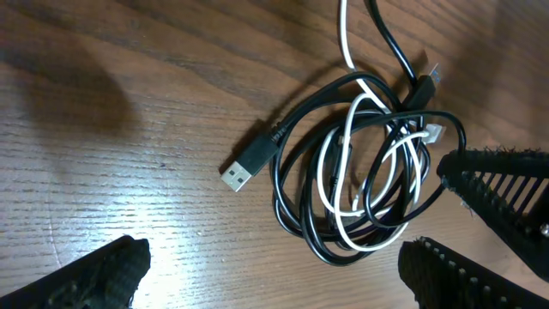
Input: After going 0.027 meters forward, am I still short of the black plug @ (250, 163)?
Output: yes
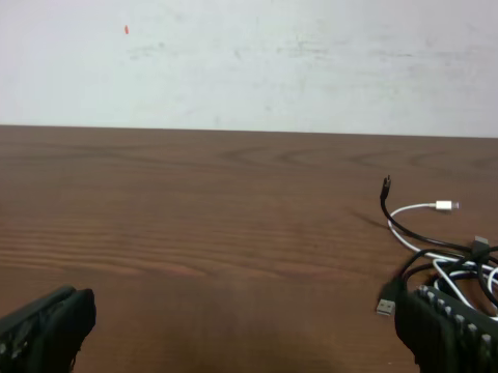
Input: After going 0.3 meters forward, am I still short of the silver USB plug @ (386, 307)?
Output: no
